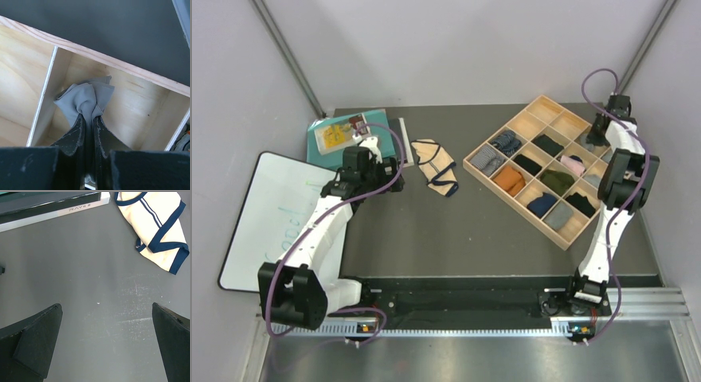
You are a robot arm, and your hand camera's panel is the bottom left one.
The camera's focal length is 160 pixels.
Input: The pale strip at pixel (58, 214) on the left side of the tool? Yes or no?
Output: Yes.
Input: Still short of the pale strip at pixel (58, 214) after the jaws advance 10 centimetres straight ahead? Yes or no?
Output: Yes.
